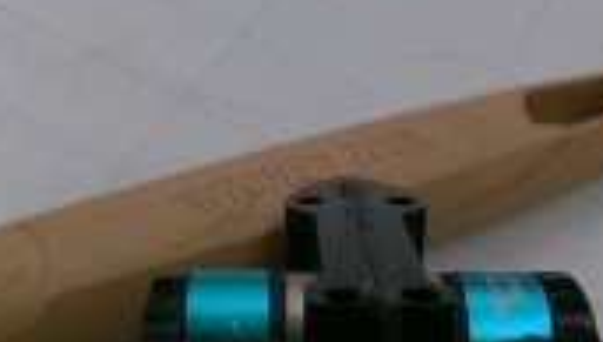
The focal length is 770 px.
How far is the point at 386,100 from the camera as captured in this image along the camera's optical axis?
0.142 m

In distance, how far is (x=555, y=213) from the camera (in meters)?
0.131

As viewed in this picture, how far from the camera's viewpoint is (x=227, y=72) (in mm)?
143

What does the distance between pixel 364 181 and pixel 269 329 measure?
28 mm

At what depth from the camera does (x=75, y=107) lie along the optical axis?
13.4cm

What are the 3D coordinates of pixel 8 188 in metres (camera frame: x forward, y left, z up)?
(0.122, 0.047, -0.003)

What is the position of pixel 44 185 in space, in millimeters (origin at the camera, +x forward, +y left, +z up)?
(123, 42, -2)

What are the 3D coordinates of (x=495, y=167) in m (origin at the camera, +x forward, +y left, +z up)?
(0.118, -0.029, 0.000)

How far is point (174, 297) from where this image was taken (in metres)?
0.077

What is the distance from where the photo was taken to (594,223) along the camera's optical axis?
13.0 centimetres

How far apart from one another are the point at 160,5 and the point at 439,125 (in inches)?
2.63

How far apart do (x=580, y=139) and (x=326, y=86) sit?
45 mm

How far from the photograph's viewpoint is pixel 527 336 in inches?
2.95

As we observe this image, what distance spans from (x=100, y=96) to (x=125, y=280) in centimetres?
5.5

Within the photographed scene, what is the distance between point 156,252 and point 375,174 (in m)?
0.032

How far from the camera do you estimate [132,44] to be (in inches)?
5.70

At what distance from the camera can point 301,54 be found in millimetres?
148
